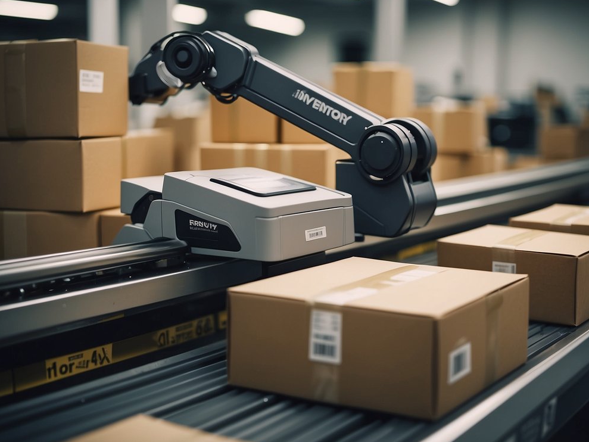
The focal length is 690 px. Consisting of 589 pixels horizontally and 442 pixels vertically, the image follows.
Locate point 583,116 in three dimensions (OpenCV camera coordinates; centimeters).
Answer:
(460, -166, 1089)

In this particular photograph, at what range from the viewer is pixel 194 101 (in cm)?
1251

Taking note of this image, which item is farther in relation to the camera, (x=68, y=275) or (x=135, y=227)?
(x=135, y=227)

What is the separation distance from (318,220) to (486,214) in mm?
1700

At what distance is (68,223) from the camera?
225 centimetres

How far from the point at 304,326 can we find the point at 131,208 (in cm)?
86

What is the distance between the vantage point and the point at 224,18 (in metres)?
14.6

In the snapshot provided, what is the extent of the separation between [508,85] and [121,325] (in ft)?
40.4

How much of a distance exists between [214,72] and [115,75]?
0.44m

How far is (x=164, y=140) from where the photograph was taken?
2799 millimetres

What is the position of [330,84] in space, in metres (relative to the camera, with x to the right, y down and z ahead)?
(0.58, -2.17, 11.00)

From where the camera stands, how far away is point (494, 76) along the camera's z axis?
1287 centimetres

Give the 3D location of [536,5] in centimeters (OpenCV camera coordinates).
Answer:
(445, -396, 1260)

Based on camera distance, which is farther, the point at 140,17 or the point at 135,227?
the point at 140,17

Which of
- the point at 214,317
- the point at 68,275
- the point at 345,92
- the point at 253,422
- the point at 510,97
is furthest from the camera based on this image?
the point at 510,97

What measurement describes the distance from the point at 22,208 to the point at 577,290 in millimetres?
1718

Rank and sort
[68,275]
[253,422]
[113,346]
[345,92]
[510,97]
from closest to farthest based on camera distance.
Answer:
[253,422], [68,275], [113,346], [345,92], [510,97]

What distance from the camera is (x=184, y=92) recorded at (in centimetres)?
1263

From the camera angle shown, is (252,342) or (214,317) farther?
(214,317)

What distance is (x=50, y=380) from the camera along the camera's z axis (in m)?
1.67

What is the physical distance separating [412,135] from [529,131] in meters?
7.43

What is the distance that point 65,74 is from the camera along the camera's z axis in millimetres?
2210

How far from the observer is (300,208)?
1673 millimetres
